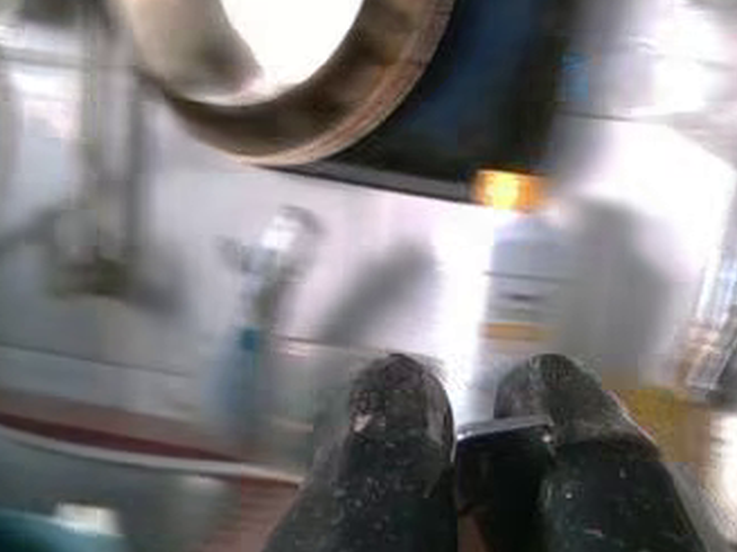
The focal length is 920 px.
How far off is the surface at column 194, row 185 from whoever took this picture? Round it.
I'd estimate 72 centimetres.
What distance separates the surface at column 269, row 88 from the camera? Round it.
Looks like 62 centimetres.
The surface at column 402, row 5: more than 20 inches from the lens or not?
Yes.
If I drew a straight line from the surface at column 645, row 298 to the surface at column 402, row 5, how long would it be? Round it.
Best guess: 27 centimetres.
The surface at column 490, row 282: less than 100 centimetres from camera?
Yes.
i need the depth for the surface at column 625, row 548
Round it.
About 6 centimetres from the camera.
